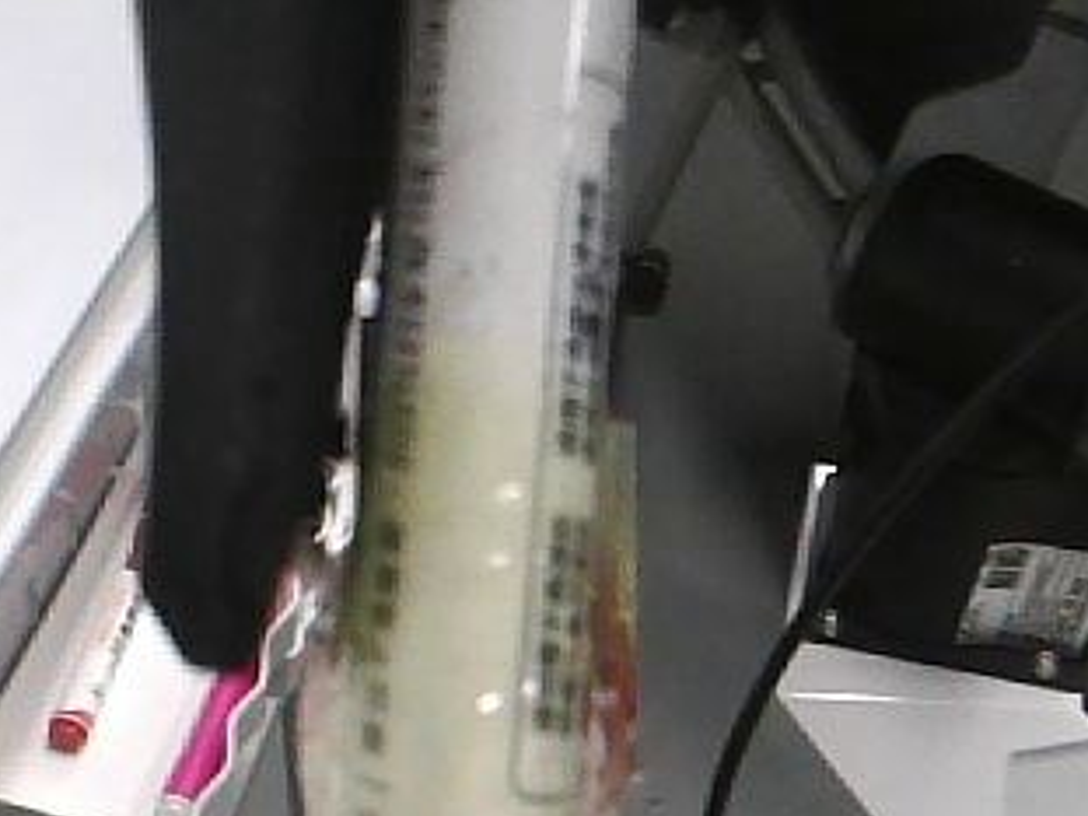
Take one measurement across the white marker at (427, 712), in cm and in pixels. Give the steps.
Real span ≈ 1.6 cm
Endpoints: (305, 706), (591, 720)
Span in the image = √((591 − 305)² + (720 − 706)²) = 286 px
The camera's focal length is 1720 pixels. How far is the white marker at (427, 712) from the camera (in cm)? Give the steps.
Depth = focal length × real span ÷ span in the image = 1720 × 1.6 ÷ 286 = 9.6 cm
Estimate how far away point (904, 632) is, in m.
0.57
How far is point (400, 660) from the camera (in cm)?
9.4
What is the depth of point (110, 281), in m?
0.54
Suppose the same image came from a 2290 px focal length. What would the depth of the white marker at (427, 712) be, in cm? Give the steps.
Depth = focal length × real span ÷ span in the image = 2290 × 1.6 ÷ 286 = 12.8 cm
